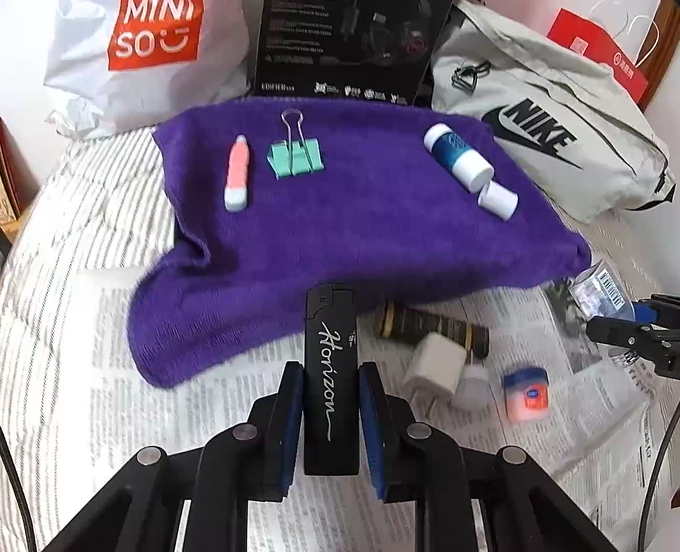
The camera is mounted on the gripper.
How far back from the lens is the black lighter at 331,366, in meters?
The black lighter at 331,366 sits about 0.112m away.
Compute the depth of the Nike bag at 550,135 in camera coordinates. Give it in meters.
I'd estimate 0.296m.
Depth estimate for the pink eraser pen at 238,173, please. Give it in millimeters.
The camera is 221mm from the pink eraser pen at 238,173.
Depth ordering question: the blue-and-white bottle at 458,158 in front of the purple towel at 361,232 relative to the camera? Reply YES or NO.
NO
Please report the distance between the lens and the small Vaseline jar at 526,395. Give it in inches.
Roughly 6.4in.
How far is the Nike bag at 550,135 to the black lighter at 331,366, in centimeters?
approx 38.1cm
